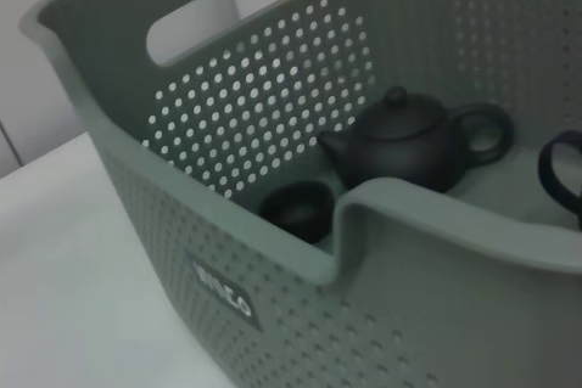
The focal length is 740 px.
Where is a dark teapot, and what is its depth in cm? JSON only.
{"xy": [407, 138], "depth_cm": 44.9}
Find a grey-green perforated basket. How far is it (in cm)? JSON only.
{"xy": [407, 348], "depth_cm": 19.0}
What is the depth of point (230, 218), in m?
0.233
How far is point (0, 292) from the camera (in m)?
0.553
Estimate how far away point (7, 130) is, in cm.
73.9
